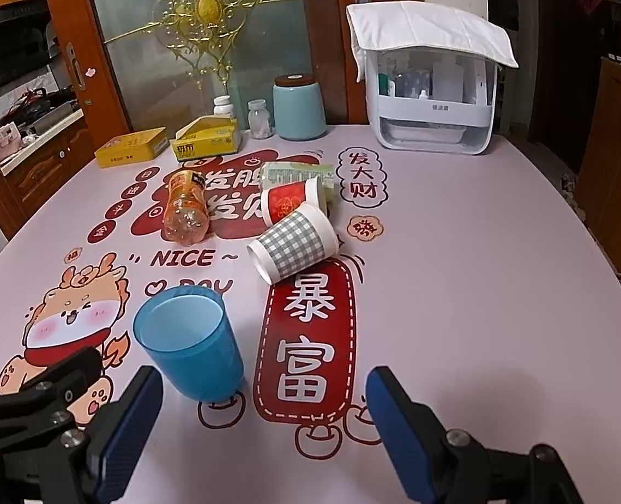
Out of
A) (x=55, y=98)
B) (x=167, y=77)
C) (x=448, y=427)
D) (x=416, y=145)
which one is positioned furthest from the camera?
(x=55, y=98)

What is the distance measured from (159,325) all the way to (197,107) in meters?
0.74

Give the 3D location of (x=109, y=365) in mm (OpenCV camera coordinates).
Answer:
(-215, 121, 297)

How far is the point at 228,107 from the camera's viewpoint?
69.3cm

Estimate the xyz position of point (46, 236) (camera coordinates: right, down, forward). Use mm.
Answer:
(-517, -44, 509)

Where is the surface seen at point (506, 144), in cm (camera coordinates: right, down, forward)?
(48.1, -26.7, 67.9)

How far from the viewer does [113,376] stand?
0.29 metres

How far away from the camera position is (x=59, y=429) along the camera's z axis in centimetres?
7.3

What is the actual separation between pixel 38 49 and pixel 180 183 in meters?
2.33

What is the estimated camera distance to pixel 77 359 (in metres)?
0.12

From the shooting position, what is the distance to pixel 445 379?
278 mm

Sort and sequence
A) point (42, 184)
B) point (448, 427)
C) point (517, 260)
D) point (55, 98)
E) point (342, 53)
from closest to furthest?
point (448, 427), point (517, 260), point (342, 53), point (42, 184), point (55, 98)

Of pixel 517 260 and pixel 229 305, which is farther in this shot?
pixel 517 260

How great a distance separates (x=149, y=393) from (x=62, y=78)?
2743mm

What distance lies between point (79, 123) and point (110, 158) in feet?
4.07

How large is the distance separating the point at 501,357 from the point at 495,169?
43.1 centimetres

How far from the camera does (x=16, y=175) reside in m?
1.06

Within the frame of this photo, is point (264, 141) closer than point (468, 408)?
No

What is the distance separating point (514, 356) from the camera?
0.29m

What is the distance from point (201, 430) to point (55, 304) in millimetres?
306

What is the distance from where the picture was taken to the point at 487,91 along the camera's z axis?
521 millimetres

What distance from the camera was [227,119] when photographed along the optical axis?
651 millimetres

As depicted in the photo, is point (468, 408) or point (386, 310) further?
point (386, 310)
